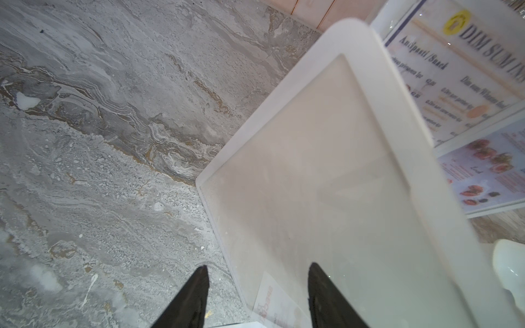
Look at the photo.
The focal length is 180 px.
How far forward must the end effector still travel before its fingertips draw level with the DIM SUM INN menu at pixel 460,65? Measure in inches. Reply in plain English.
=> The along-axis distance from the fingertips to the DIM SUM INN menu at pixel 460,65 works out to 3.7 in.
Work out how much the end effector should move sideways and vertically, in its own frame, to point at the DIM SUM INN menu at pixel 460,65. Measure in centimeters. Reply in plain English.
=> In the end effector's frame, pointing the fingers straight at the DIM SUM INN menu at pixel 460,65 calls for a shift of 15.3 cm to the right and 9.0 cm up.
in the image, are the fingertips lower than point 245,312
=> No.
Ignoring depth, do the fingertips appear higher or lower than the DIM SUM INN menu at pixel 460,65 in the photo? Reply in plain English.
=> The fingertips are lower in the photo.
